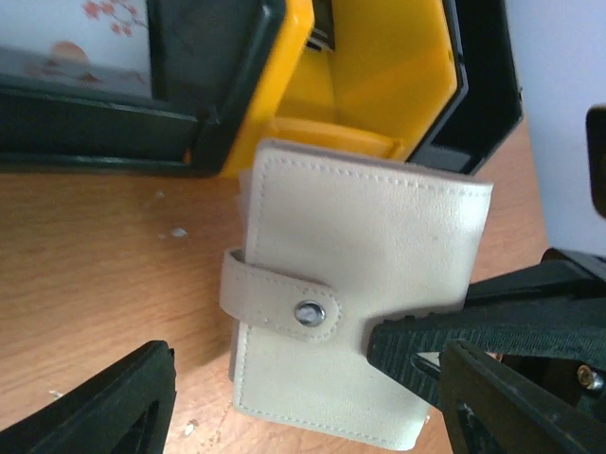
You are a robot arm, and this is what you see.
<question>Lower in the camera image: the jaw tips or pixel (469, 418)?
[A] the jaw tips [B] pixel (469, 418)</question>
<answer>B</answer>
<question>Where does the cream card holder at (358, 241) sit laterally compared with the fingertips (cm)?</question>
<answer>1.7cm to the right</answer>
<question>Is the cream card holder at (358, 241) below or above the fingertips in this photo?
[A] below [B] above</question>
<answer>B</answer>
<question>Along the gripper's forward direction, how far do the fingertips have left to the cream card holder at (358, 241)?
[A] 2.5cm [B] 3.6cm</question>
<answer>B</answer>
